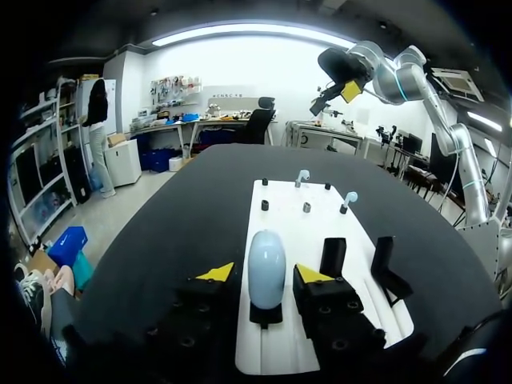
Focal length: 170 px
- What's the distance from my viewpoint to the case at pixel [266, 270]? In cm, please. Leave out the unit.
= 9.1
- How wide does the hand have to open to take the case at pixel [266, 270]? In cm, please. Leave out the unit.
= 2.2
